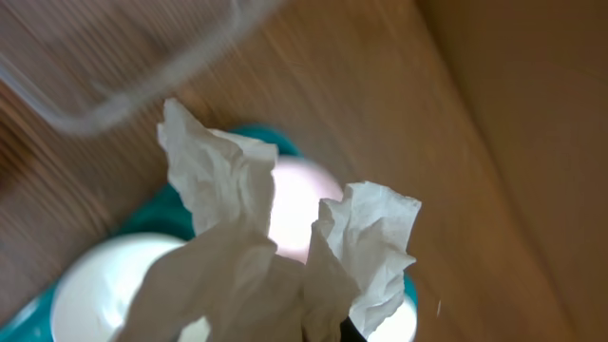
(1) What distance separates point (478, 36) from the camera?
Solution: 305 mm
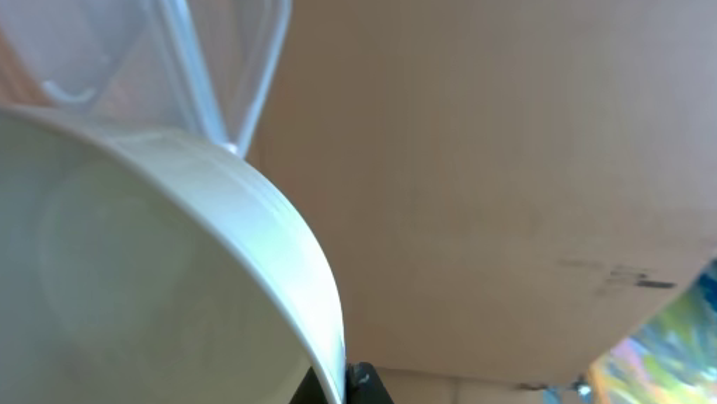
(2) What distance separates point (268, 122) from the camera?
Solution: 656 mm
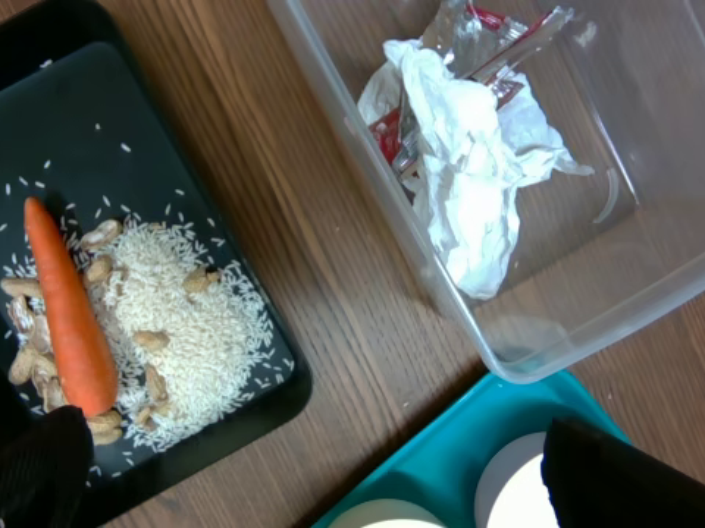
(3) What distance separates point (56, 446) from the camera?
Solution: 80 mm
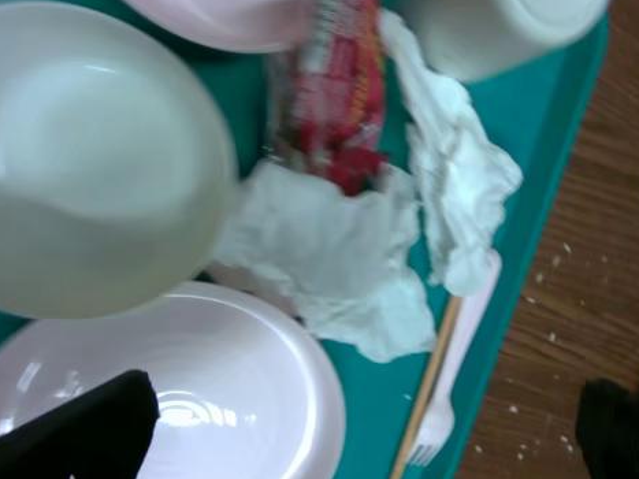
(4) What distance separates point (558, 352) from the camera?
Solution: 309 mm
